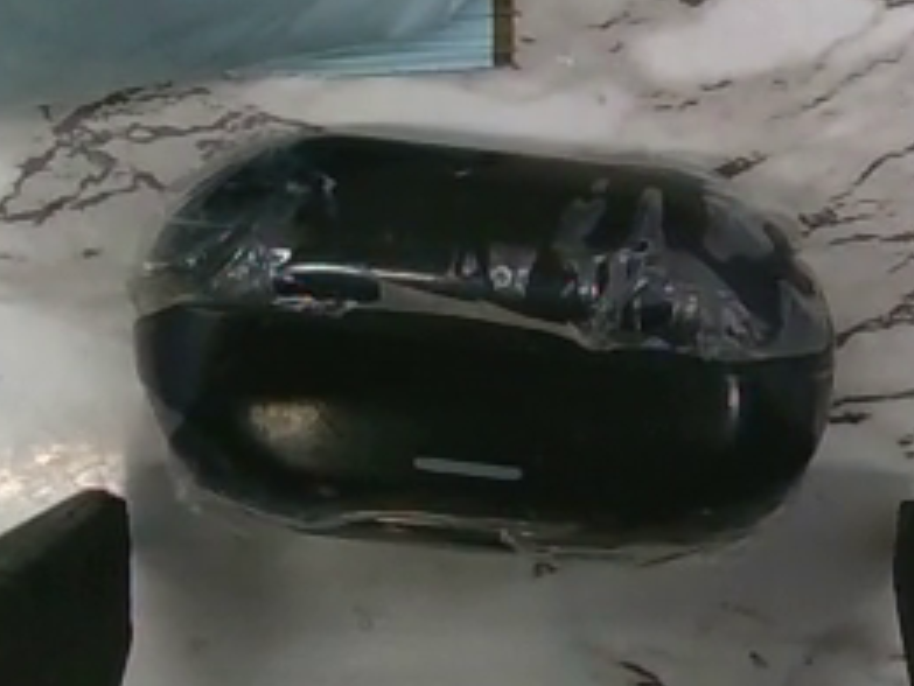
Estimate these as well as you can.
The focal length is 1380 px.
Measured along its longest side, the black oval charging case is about 2.5 inches.
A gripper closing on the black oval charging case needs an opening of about 1.4 inches.
